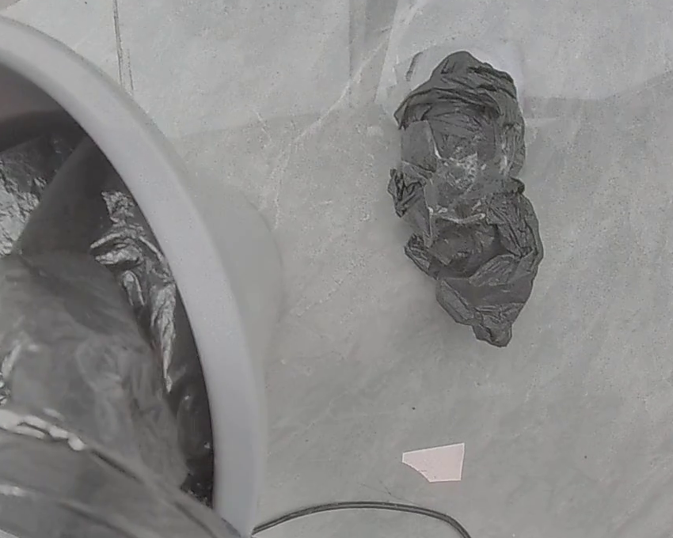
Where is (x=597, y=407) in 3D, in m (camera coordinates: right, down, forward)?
(0.235, 0.112, 0.330)

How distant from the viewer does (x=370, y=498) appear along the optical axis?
34.1 cm

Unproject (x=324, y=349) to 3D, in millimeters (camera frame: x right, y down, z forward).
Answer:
(-9, 63, 325)

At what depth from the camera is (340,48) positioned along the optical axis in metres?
0.30

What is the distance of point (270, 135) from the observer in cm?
30.7

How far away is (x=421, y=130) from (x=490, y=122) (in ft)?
0.13

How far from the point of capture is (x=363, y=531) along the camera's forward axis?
0.35 metres

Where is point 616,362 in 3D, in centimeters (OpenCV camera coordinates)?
(24.4, 7.1, 32.5)

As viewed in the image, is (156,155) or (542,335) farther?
(542,335)

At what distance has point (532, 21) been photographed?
296 mm

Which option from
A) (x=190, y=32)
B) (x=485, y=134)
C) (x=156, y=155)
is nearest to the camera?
(x=156, y=155)

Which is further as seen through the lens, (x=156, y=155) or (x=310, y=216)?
(x=310, y=216)

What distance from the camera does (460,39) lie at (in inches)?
11.74

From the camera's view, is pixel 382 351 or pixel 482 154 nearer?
pixel 482 154

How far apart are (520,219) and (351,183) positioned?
0.12 metres

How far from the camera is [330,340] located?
1.064 ft

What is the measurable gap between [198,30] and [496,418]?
1.303ft

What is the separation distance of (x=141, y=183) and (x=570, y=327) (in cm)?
34.4

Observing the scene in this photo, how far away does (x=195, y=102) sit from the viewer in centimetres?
30.3

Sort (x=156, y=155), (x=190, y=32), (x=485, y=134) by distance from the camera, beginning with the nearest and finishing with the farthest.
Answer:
1. (x=156, y=155)
2. (x=485, y=134)
3. (x=190, y=32)

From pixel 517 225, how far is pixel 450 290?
5.6 centimetres

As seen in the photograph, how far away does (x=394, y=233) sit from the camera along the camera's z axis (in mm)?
315

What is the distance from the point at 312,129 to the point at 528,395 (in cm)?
27.3
